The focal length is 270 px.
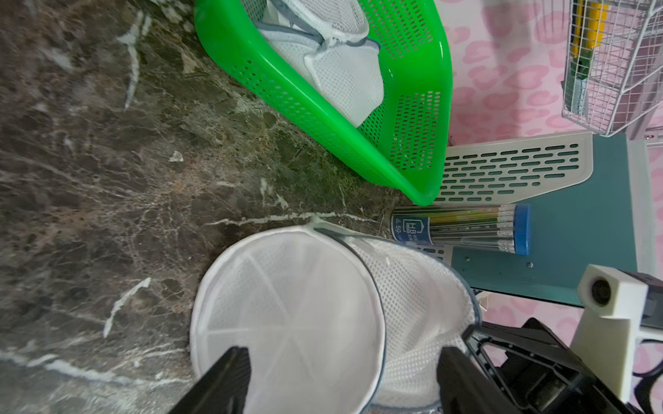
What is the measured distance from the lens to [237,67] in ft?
0.753

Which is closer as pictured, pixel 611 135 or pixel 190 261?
pixel 190 261

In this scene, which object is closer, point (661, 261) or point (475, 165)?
point (475, 165)

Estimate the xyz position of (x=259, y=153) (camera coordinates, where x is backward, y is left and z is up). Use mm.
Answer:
(-285, 73, 52)

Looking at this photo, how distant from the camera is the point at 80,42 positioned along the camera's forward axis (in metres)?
0.185

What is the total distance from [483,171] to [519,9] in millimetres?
235

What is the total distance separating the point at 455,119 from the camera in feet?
2.233

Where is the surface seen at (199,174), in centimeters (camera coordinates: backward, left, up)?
(-24.1, 11.3, 2.6)

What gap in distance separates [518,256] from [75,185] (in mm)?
508

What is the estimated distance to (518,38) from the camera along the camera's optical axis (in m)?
0.442

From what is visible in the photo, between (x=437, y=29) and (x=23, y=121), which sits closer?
(x=23, y=121)

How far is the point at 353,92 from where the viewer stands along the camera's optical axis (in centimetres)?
32.0

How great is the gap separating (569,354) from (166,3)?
0.410 metres

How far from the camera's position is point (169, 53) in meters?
0.224

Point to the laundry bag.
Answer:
(287, 333)

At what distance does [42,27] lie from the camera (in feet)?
0.568

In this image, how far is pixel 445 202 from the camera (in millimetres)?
513

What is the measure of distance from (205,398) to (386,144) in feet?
1.385
